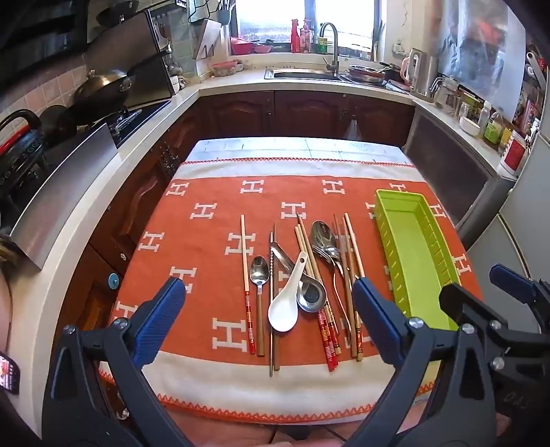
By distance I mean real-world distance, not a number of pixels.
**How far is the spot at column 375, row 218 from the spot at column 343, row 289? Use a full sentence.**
The 3D distance between the spot at column 375, row 218 and the spot at column 343, row 289 comes to 17.0 cm.

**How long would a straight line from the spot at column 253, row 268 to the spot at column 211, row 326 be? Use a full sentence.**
The spot at column 253, row 268 and the spot at column 211, row 326 are 10.6 cm apart.

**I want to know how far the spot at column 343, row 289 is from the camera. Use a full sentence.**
The z-distance from the camera to the spot at column 343, row 289 is 28.3 cm.

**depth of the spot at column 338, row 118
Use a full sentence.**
Measured from the camera, the spot at column 338, row 118 is 91.8 cm away.

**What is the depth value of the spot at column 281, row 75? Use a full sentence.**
The distance from the camera to the spot at column 281, row 75 is 98.7 cm.

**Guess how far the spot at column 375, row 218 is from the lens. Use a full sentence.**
From the look of it, the spot at column 375, row 218 is 37.7 cm from the camera.

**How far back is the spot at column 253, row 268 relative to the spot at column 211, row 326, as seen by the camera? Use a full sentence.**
The range offset of the spot at column 253, row 268 beyond the spot at column 211, row 326 is 5.6 cm.

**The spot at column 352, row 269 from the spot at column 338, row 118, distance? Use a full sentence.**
A straight line from the spot at column 352, row 269 to the spot at column 338, row 118 would be 86.4 cm long.

